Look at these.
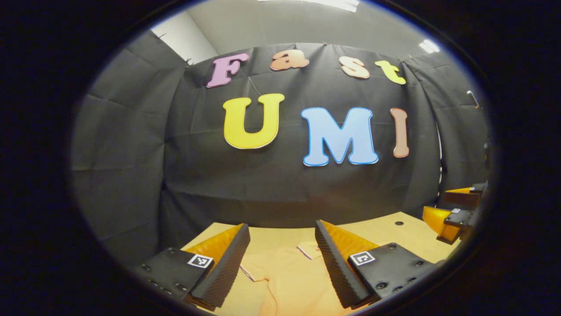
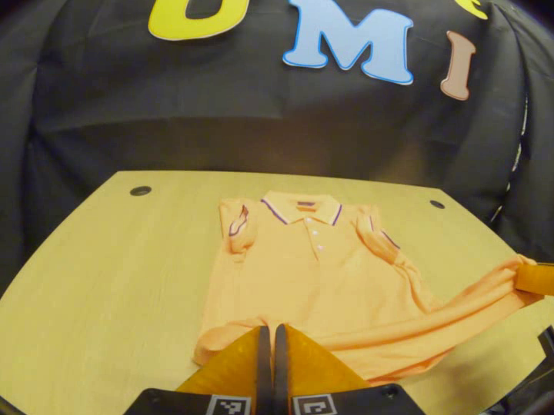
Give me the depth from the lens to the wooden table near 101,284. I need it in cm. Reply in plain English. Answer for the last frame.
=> I'd estimate 28 cm.
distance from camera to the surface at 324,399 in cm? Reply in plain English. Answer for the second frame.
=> The camera is 6 cm from the surface at 324,399.
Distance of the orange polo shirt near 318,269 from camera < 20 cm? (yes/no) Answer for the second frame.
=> No.
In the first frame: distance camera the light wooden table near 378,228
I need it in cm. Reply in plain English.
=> Depth: 51 cm.
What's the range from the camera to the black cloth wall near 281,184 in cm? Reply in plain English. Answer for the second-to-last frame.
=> Roughly 69 cm from the viewpoint.
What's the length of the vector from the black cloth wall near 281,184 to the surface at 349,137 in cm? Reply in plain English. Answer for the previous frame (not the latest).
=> roughly 45 cm
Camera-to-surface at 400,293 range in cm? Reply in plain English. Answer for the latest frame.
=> That's 32 cm.
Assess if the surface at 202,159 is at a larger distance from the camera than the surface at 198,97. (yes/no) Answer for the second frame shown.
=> Yes.
